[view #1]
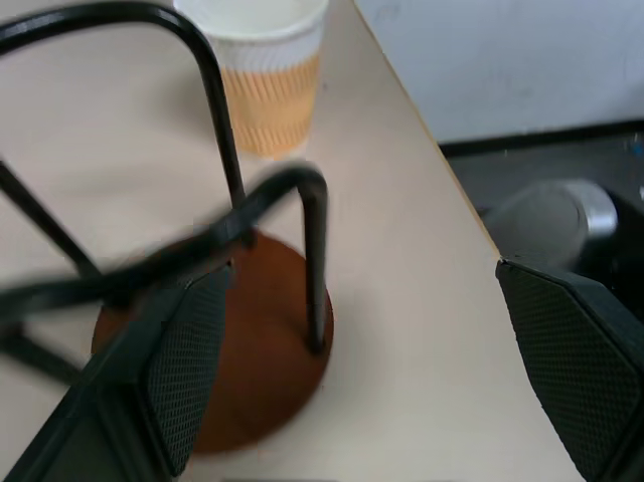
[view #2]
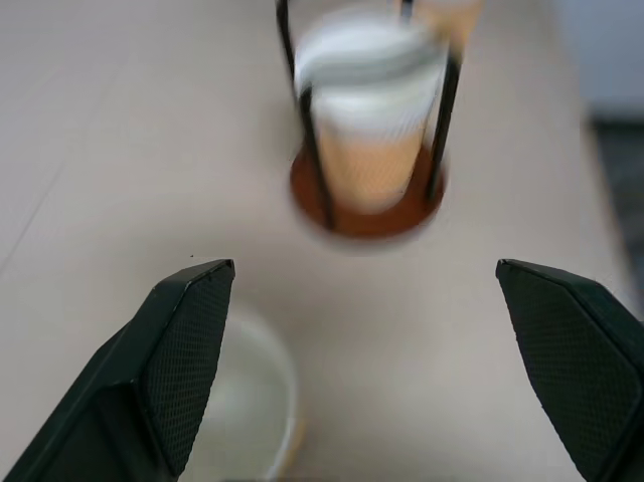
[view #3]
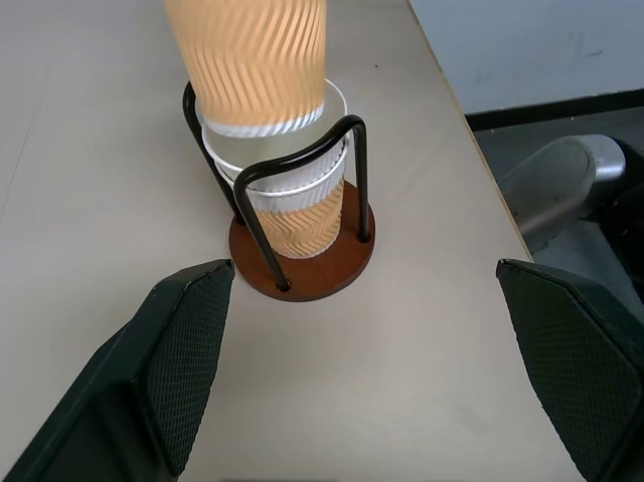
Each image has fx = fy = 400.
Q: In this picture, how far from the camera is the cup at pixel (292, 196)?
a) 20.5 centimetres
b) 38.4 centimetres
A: a) 20.5 centimetres
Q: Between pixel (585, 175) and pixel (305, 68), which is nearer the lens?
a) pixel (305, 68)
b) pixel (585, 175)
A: a) pixel (305, 68)
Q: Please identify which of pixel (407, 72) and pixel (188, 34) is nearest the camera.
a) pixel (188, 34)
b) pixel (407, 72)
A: a) pixel (188, 34)
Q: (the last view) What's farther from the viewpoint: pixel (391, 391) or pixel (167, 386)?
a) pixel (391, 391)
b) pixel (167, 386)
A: a) pixel (391, 391)
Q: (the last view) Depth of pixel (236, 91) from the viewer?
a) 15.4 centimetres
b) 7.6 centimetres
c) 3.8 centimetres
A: a) 15.4 centimetres
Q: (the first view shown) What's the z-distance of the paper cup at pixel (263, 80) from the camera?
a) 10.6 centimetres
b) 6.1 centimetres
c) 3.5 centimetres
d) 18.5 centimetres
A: d) 18.5 centimetres
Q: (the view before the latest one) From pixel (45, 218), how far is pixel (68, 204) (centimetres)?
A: 1.9 centimetres
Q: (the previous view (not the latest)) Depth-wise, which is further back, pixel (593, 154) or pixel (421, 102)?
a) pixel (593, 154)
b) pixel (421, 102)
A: a) pixel (593, 154)
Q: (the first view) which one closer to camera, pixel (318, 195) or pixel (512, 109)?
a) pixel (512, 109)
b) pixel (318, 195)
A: b) pixel (318, 195)
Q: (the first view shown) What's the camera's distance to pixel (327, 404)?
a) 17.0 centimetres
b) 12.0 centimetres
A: a) 17.0 centimetres
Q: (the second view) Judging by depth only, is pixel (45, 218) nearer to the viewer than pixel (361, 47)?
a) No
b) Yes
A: a) No
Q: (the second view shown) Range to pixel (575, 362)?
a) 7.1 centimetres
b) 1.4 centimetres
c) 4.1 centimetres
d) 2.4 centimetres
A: a) 7.1 centimetres
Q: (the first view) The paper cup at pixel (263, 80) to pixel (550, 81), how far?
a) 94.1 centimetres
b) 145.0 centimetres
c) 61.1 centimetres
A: a) 94.1 centimetres
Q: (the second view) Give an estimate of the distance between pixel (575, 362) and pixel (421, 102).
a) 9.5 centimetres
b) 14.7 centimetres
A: b) 14.7 centimetres
